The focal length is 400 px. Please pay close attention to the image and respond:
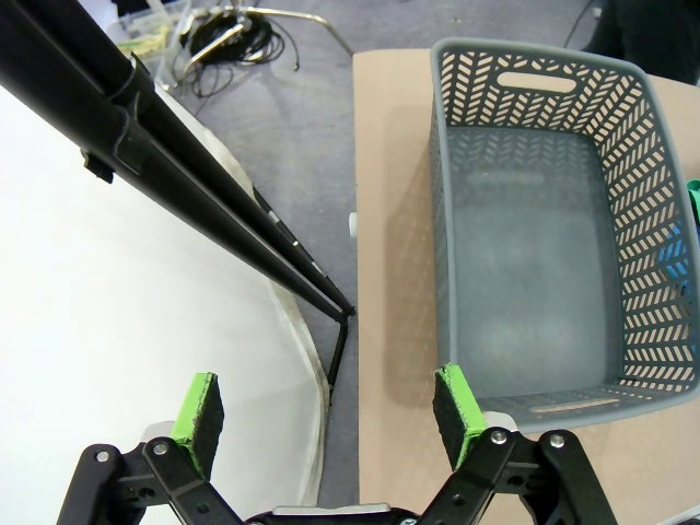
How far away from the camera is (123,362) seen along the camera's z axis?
0.406 meters

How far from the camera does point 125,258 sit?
20.37 inches

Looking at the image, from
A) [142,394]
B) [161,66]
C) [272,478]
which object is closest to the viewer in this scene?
[142,394]

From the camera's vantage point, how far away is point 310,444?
3.457 feet

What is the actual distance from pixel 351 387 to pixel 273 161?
83.4 centimetres

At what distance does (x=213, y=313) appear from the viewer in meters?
0.719

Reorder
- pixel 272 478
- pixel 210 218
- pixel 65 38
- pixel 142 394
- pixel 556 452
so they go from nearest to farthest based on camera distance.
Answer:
pixel 556 452
pixel 65 38
pixel 210 218
pixel 142 394
pixel 272 478

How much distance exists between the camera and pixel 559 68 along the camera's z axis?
0.300 m

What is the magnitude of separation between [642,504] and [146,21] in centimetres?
241.0

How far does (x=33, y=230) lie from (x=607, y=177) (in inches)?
25.45

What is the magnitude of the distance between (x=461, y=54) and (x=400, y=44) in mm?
1390

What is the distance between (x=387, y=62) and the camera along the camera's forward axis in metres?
0.436

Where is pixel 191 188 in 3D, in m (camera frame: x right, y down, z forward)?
(-0.102, -0.049, 0.240)

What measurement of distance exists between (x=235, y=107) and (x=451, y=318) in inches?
59.07

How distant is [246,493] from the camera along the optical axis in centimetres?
61.9

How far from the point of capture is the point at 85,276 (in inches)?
16.23

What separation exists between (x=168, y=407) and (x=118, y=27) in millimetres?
2098

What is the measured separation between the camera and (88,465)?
2.93 inches

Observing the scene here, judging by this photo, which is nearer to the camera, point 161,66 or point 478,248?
point 478,248

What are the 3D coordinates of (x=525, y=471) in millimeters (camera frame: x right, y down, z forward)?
(44, 53, 84)

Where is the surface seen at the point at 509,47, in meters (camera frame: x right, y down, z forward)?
(0.137, -0.187, 0.289)

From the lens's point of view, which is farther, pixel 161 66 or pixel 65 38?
pixel 161 66
